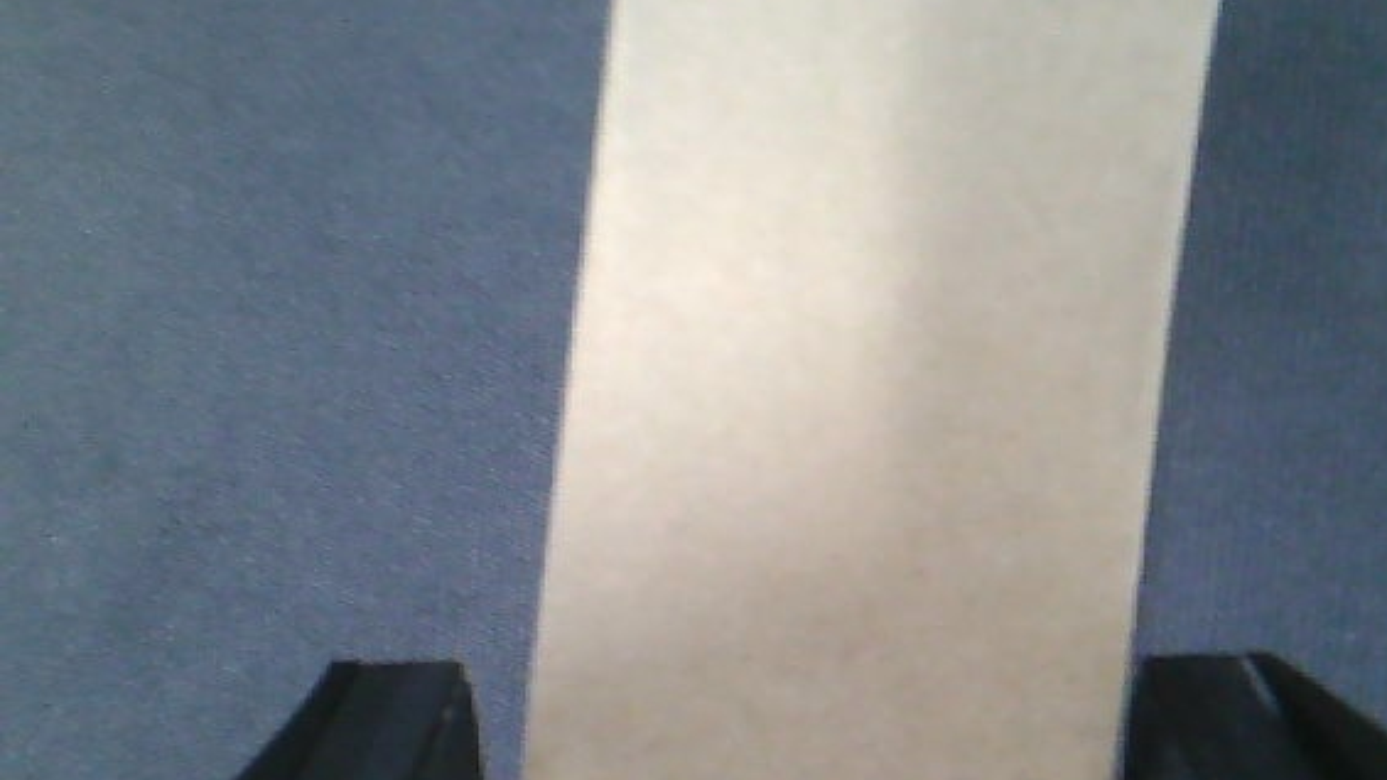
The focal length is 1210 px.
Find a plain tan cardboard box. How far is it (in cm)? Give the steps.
Location: (902, 87)
Edge pixels: (571, 414), (1144, 481)
Apparent size = √((1144 - 571)² + (481 - 414)²) = 577 px
Actual size ≈ 5.5 cm
Depth = focal length × actual size / apparent size = 1210 × 5.5 / 577 = 11.5 cm
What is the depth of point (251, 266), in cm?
28.6
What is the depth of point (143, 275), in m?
0.290
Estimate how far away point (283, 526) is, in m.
0.287
